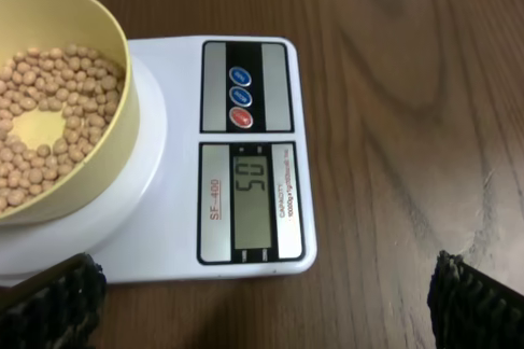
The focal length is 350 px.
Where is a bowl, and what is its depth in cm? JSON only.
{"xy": [1, 18], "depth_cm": 17.9}
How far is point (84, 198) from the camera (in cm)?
15.9
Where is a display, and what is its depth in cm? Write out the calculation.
Location: (250, 170)
Edge pixels: (252, 156), (252, 248)
Span in the image = 248 - 156 = 92 px
Actual span ~ 5.1 cm
Depth = focal length * actual span / span in the image = 350 * 5.1 / 92 = 19.4 cm
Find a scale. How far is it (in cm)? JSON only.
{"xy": [201, 212], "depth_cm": 18.6}
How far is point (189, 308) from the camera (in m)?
0.187
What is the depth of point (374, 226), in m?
0.202
